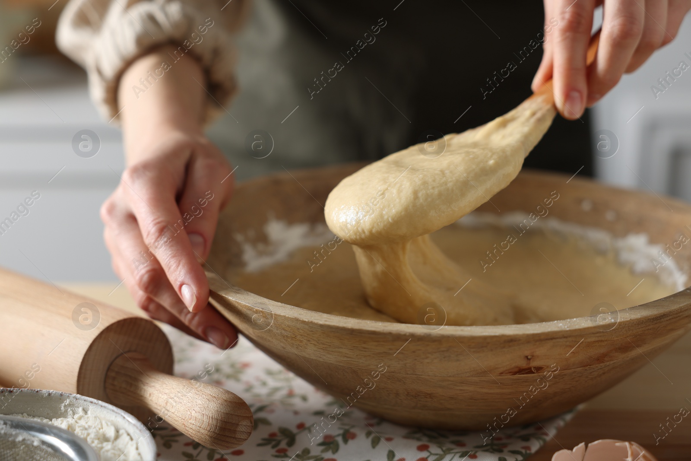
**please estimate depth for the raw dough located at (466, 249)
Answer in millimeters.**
~499 mm

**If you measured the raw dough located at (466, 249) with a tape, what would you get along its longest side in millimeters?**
~230 mm

